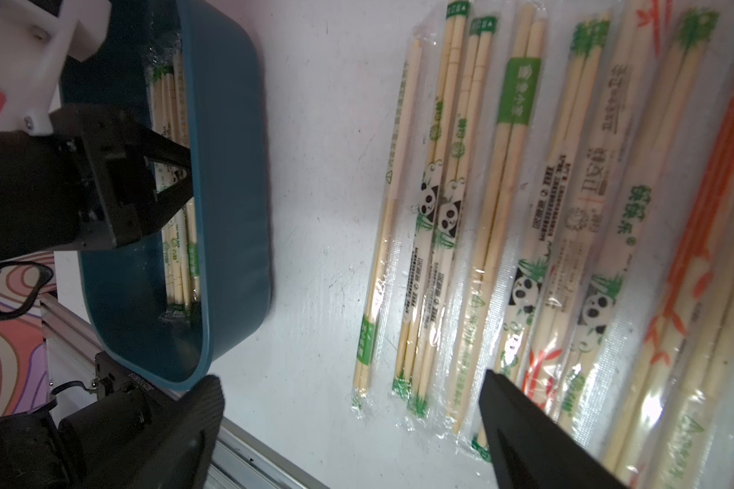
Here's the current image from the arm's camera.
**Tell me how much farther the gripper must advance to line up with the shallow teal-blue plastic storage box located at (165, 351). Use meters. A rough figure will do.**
Close to 0.10 meters.

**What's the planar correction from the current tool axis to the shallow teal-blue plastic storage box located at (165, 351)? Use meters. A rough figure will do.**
Shift 0.15 meters left and 0.10 meters down.

